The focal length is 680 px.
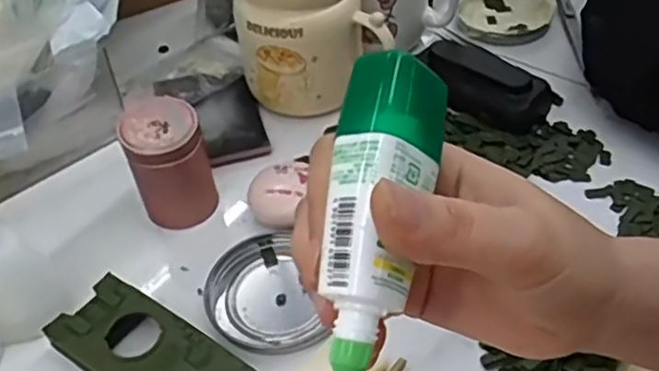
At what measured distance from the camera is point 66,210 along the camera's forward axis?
48.4cm

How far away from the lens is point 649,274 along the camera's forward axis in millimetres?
242

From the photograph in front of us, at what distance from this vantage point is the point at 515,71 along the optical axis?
1.585 ft

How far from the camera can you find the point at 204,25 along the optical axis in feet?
1.914

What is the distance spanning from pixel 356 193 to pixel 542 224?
0.060 meters

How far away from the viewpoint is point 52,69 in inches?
18.03

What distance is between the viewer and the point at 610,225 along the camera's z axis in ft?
1.360

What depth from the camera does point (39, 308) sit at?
375mm

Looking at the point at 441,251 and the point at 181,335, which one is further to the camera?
the point at 181,335

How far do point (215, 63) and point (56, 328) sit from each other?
251mm

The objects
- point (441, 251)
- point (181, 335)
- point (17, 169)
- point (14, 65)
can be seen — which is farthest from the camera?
point (17, 169)

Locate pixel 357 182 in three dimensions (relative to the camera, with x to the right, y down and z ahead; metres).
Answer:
(0.008, -0.001, 0.193)

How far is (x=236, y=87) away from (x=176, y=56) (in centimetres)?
7.8

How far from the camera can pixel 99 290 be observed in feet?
1.240

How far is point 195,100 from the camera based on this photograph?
1.687ft

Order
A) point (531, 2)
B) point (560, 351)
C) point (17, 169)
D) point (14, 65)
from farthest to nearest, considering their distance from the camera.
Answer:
point (531, 2), point (17, 169), point (14, 65), point (560, 351)

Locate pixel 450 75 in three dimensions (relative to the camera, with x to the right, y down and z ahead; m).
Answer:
(0.088, -0.079, 0.489)

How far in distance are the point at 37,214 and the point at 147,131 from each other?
13.1 cm

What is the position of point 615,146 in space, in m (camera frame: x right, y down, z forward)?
(0.196, -0.027, 0.455)

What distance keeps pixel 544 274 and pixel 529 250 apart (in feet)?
0.040

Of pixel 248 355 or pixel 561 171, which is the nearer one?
pixel 248 355

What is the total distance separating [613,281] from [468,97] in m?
0.274

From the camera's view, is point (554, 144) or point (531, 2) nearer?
point (554, 144)
